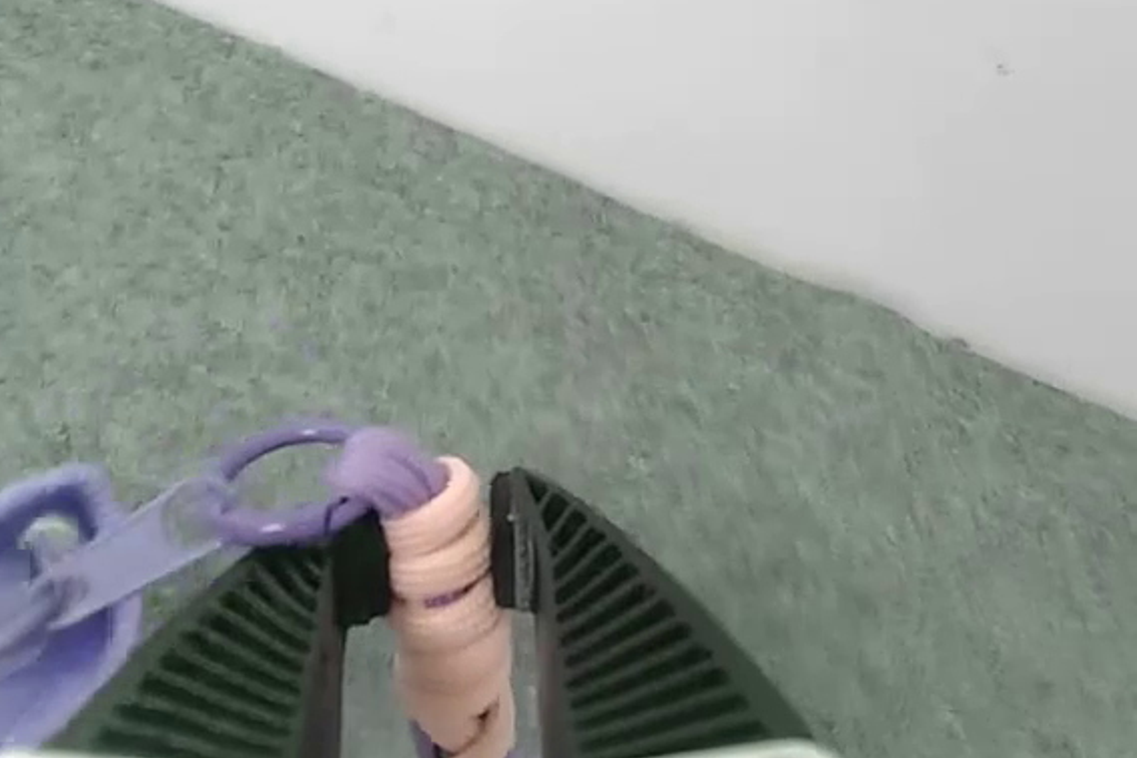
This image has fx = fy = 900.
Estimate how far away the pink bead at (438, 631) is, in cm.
12.6
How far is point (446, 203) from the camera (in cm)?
40.5
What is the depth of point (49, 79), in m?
0.391
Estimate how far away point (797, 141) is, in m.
0.386
